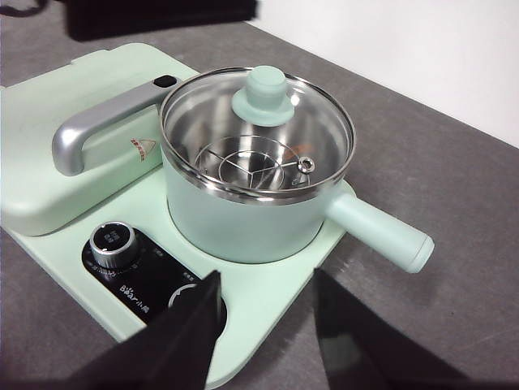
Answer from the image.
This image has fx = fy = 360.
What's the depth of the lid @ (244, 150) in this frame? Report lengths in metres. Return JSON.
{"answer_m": 0.346}
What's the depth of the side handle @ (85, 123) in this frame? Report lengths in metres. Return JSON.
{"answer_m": 0.289}
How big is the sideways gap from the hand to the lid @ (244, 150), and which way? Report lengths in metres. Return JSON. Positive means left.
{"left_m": 0.021}
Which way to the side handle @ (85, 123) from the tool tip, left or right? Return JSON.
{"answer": "left"}
